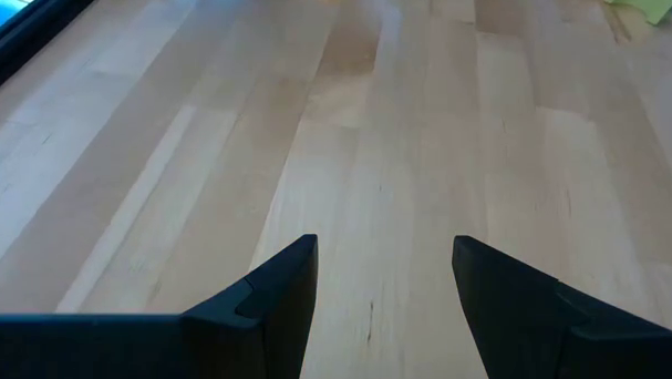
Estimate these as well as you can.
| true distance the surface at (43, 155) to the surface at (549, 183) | 0.35 m. |
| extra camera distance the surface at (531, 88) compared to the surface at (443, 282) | 0.10 m. |
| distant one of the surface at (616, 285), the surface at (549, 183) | The surface at (549, 183). |
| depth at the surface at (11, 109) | 0.27 m. |
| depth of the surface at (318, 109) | 0.28 m. |
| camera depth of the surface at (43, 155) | 0.25 m. |
